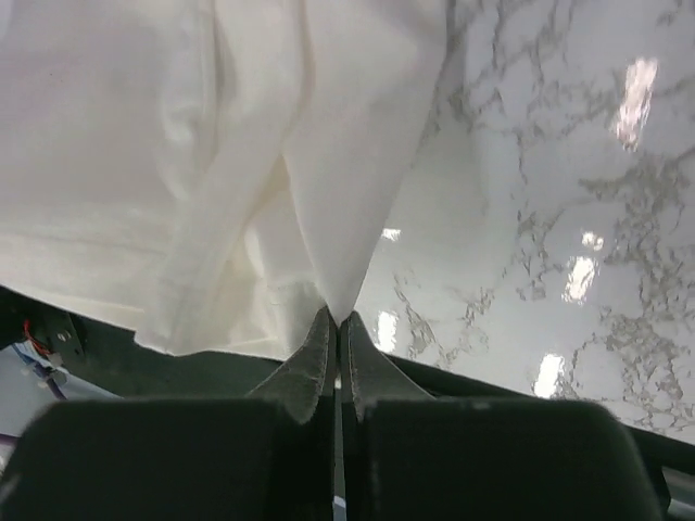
The depth at the spot at pixel <249, 330> is 6.9 inches.
As the crow flies, the spot at pixel <489, 122> to the spot at pixel <504, 464> is 6.2 inches.
The depth of the spot at pixel <414, 303> is 8.6 inches.
In camera coordinates, the spot at pixel <622, 21> has a depth of 5.3 inches.
The Euclidean distance from the spot at pixel <414, 303> to the spot at pixel <622, 21> measures 5.5 inches.
Between the spot at pixel <489, 122> and the spot at pixel <504, 464>, the one that comes first in depth is the spot at pixel <504, 464>.
In the real scene, the spot at pixel <325, 306> and the spot at pixel <249, 330> are separated by 1.8 inches, point to point.
The spot at pixel <72, 38> and the spot at pixel <325, 306> differ in depth, and the closer of them is the spot at pixel <325, 306>.
